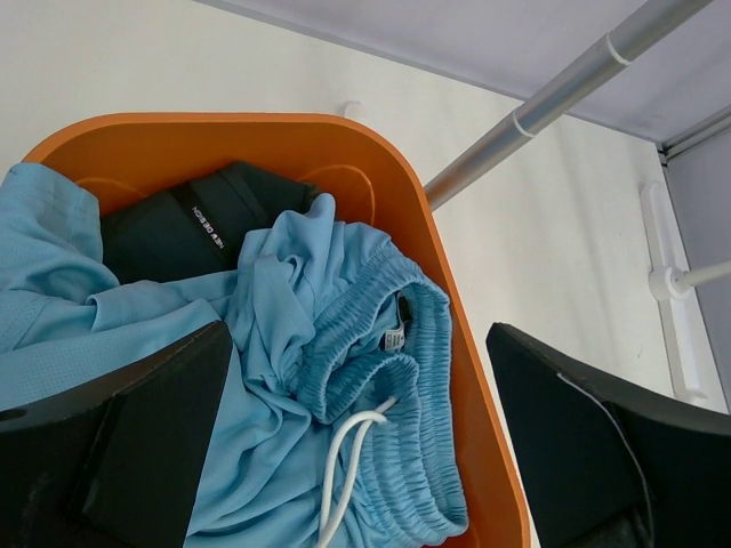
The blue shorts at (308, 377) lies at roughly 33 centimeters from the camera.
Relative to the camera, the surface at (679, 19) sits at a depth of 21 centimeters.
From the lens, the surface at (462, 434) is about 35 centimeters away.
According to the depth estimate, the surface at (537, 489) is 11 centimeters from the camera.
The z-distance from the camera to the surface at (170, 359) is 11 centimeters.
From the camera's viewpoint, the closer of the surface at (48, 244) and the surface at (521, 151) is the surface at (48, 244).
